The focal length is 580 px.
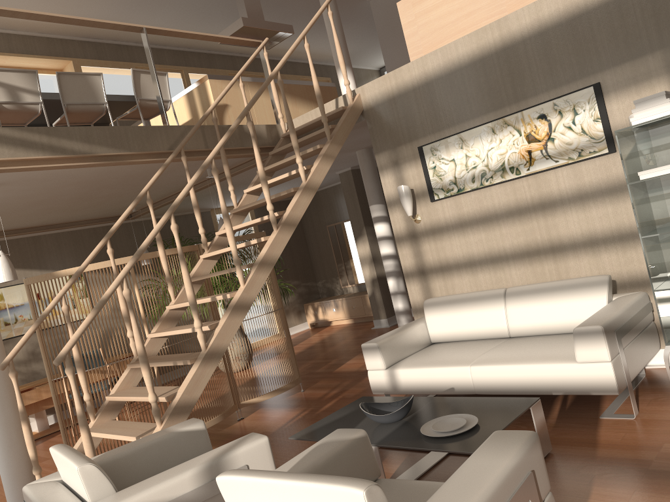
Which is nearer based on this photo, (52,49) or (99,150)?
(99,150)

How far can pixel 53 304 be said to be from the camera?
401 cm

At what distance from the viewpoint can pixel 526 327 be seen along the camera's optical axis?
4.07m

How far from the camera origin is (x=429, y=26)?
4.96 metres

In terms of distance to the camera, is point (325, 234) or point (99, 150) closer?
point (99, 150)

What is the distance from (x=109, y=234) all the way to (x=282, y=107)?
12.3 feet

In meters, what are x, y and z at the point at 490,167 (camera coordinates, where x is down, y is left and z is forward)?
(-0.66, -1.23, 4.58)

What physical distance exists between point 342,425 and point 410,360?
1.00m

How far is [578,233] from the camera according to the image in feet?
13.9

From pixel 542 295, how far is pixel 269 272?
193 centimetres

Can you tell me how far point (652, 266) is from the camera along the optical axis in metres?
3.43

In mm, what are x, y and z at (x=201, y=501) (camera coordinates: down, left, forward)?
(1023, 547, 2372)

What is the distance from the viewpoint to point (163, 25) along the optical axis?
28.0 feet

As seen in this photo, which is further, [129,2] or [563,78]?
[129,2]

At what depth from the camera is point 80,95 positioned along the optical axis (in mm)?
5487

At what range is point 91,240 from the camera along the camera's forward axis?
7.95 meters

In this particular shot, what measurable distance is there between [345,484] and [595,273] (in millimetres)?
3320

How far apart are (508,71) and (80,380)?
3.83 metres

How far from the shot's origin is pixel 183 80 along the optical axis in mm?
9472

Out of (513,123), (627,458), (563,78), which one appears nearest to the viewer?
(627,458)

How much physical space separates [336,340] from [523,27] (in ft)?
17.2

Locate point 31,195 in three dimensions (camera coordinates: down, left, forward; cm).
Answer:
(-53, 286, 547)

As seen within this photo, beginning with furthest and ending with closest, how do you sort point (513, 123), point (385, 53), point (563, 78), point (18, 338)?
point (385, 53) → point (18, 338) → point (513, 123) → point (563, 78)
